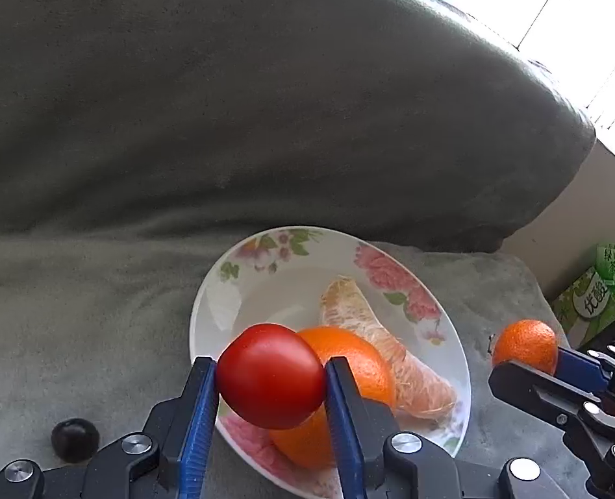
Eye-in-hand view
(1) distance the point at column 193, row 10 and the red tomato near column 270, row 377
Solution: 17.8 cm.
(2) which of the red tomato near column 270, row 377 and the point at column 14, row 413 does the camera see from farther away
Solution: The point at column 14, row 413.
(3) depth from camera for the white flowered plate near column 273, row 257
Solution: 24.8 cm.
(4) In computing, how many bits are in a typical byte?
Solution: Eight bits
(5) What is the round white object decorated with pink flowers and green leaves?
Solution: It is a plate.
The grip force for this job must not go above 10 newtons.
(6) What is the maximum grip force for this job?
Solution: 10 newtons
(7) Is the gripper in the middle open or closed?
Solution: It is partly open, with its jaws on either side of a red tomato.
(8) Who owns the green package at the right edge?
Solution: I can't tell from the photo who owns it.
